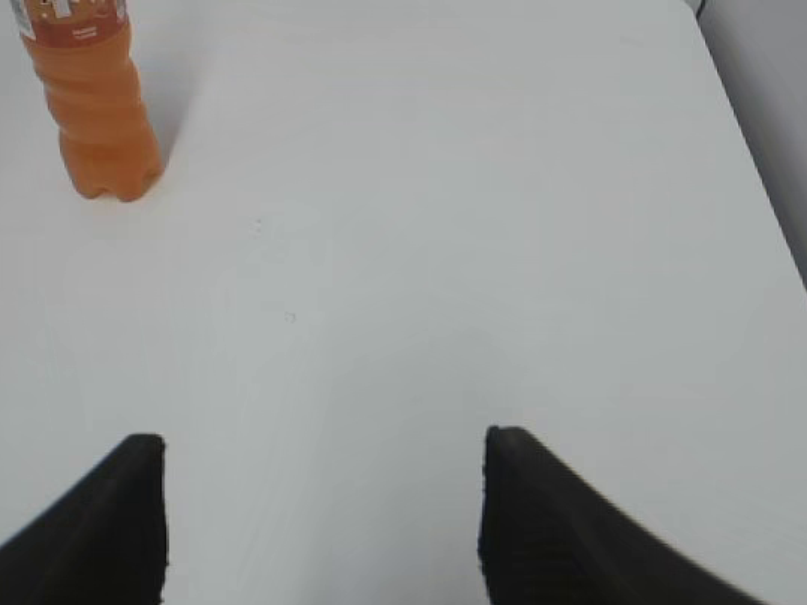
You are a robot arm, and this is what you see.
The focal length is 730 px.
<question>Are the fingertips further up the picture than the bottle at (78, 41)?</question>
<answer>No.</answer>
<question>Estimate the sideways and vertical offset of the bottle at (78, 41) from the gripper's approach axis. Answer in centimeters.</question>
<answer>The alignment correction needed for the bottle at (78, 41) in the gripper frame is 12.8 centimeters to the left and 5.1 centimeters up.</answer>
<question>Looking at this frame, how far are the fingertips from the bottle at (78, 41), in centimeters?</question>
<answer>The bottle at (78, 41) sits 35.8 centimeters from the gripper's fingertips.</answer>
